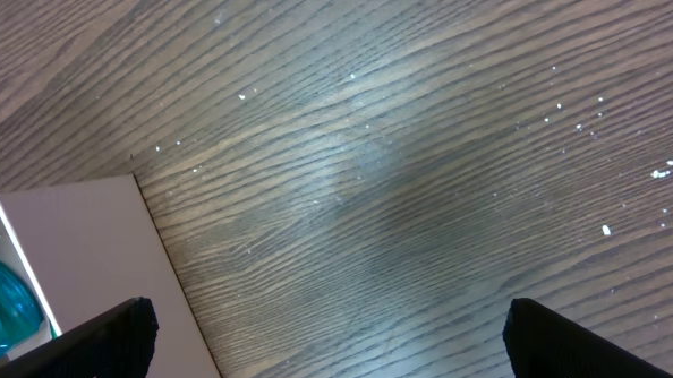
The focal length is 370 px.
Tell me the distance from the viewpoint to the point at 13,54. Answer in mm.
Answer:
Approx. 274 mm
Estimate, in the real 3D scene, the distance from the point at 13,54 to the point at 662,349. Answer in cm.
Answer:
Approx. 50.8 cm
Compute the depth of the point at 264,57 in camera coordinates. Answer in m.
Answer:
Approx. 0.251 m
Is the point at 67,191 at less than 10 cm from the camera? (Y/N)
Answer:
N
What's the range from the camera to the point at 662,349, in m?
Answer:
Approx. 0.244 m
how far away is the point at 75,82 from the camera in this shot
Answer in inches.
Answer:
Approx. 10.7 in
